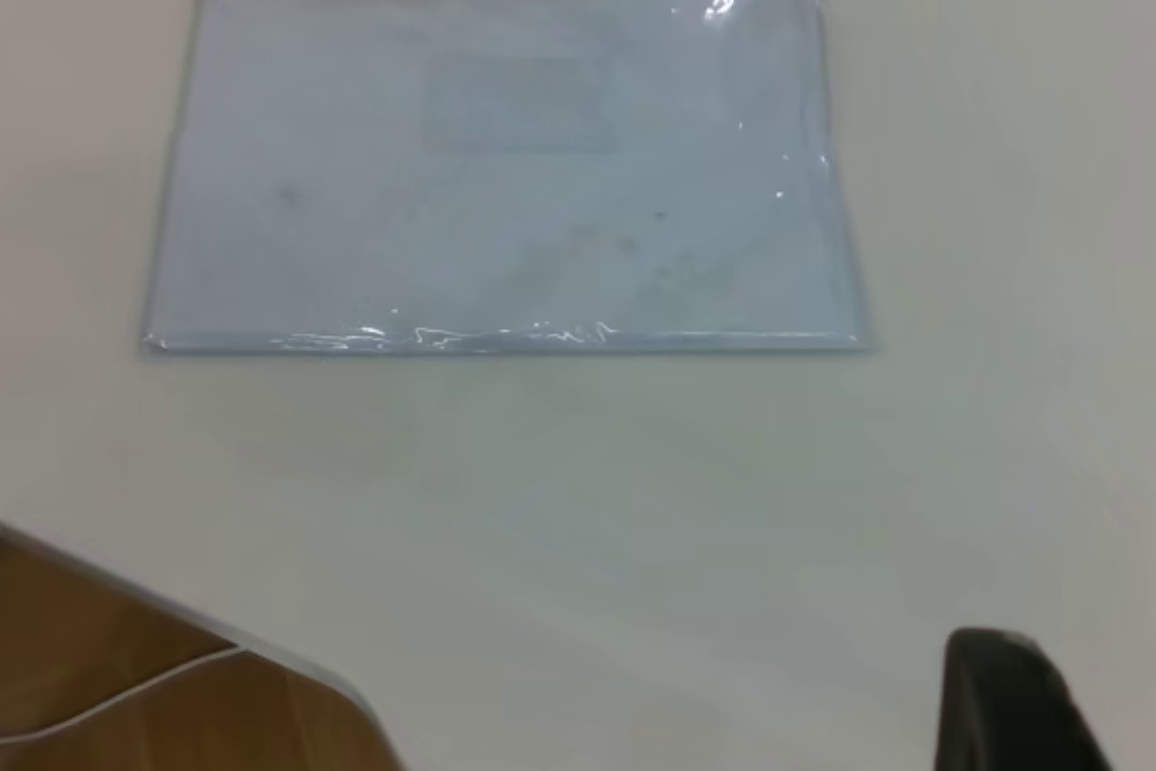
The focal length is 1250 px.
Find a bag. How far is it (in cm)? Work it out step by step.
Position in the image: (510, 180)
Edges: (170, 156), (834, 152)
Apparent span = √((834 - 170)² + (156 - 152)²) = 664 px
True span ≈ 31.9 cm
Distance from the camera = focal length · true span / apparent span = 1250 · 31.9 / 664 = 60.1 cm
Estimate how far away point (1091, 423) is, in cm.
55.5
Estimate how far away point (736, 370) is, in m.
0.555
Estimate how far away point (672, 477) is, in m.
0.525
